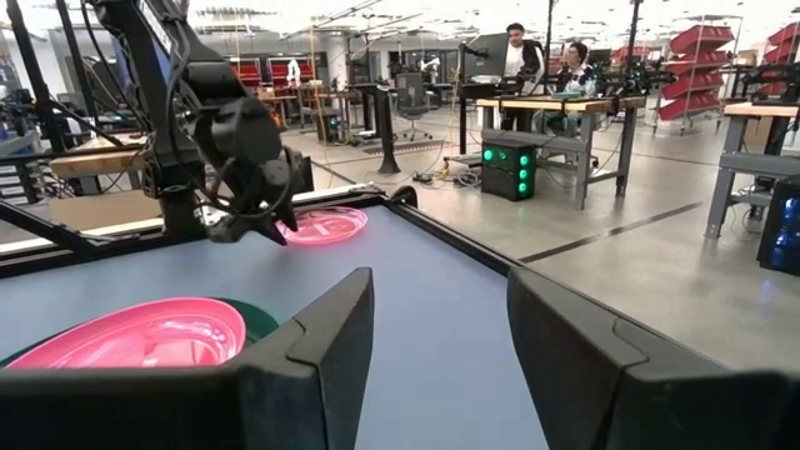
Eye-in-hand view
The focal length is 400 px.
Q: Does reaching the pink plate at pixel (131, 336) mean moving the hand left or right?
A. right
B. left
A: B
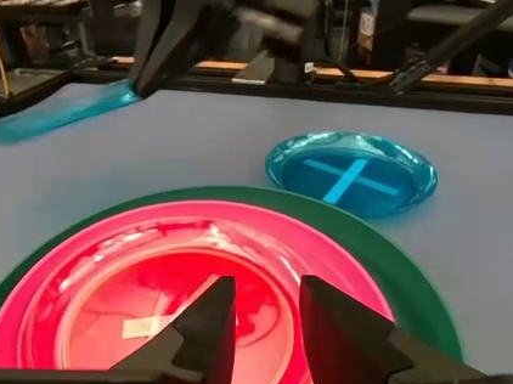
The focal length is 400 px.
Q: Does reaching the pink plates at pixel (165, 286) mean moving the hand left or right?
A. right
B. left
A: B
